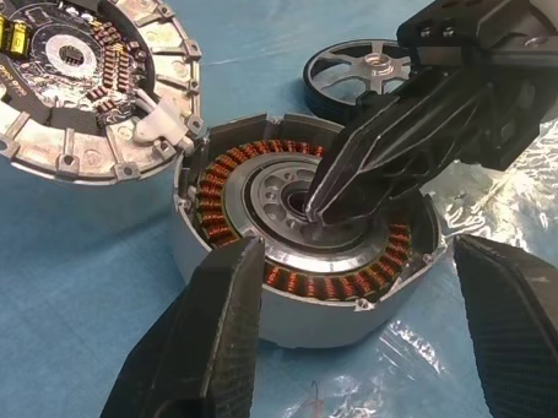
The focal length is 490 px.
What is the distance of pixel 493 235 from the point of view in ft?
0.746

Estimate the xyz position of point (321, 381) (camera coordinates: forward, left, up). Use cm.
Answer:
(16.0, -1.5, -5.8)

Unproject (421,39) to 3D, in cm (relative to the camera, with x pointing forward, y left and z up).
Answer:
(16.4, -5.0, 5.9)

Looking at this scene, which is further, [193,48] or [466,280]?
[193,48]

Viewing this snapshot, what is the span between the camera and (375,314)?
0.485 feet

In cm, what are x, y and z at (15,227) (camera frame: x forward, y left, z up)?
(17.3, 9.2, -0.7)

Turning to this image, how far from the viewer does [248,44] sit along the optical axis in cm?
32.1

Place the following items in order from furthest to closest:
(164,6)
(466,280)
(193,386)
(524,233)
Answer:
1. (524,233)
2. (164,6)
3. (466,280)
4. (193,386)

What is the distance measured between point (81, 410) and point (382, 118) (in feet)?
0.413

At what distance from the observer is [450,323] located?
0.621 feet

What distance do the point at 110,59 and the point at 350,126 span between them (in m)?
0.085

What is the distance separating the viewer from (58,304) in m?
0.156

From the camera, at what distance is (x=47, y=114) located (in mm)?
147

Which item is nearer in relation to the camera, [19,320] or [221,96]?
[19,320]

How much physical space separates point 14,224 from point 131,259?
0.140ft

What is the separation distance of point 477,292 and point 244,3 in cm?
33.8

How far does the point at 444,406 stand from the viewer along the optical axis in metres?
0.164

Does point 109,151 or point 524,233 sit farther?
point 524,233

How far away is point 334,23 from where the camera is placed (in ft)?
1.257

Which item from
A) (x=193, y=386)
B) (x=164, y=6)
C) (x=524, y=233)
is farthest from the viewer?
(x=524, y=233)

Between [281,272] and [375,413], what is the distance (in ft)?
0.191

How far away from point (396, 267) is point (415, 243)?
1.5 cm

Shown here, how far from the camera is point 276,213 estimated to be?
0.530 ft
